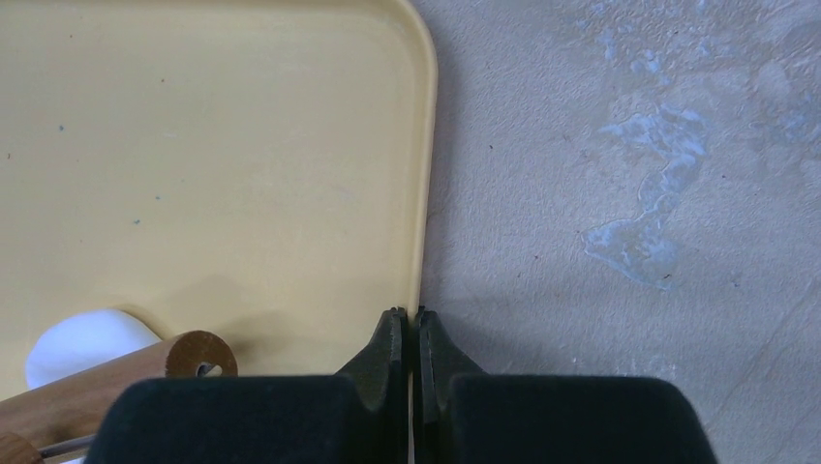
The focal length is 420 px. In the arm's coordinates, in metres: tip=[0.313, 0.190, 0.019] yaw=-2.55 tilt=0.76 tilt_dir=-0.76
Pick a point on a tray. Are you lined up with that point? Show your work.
Tray: pixel (218, 123)
Where the gripper would land if lowered straight down: (415, 308)
Error right in the picture ≈ -0.075 m
Error up in the picture ≈ 0.069 m
Picture right, in the arm's axes = (cos(yaw), sin(yaw)) = (cos(-2.55), sin(-2.55)) = (-0.830, -0.558)
Picture up, in the arm's axes = (-sin(yaw), cos(yaw)) = (0.558, -0.830)
Move = error right × picture right + error up × picture up = -0.075 × (-0.830, -0.558) + 0.069 × (0.558, -0.830) = (0.101, -0.015) m
Target = tip + move = (0.313, 0.190) + (0.101, -0.015) = (0.414, 0.175) m
Distance to move = √(0.101² + (-0.015)²) = 0.102 m
Lined up (within 0.02 m)? 0.102 ≥ 0.02, so no
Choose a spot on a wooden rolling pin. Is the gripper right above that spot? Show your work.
Wooden rolling pin: pixel (55, 415)
Where the gripper would land if lowered straight down: (415, 308)
Error right in the picture ≈ -0.102 m
Error up in the picture ≈ -0.027 m
Picture right, in the arm's axes = (cos(yaw), sin(yaw)) = (cos(-2.55), sin(-2.55)) = (-0.830, -0.558)
Picture up, in the arm's axes = (-sin(yaw), cos(yaw)) = (0.558, -0.830)
Move = error right × picture right + error up × picture up = -0.102 × (-0.830, -0.558) + (-0.027) × (0.558, -0.830) = (0.070, 0.079) m
Target = tip + move = (0.313, 0.190) + (0.070, 0.079) = (0.383, 0.269) m
Distance to move = √(0.070² + 0.079²) = 0.106 m
Lined up (within 0.02 m)? 0.106 ≥ 0.02, so no
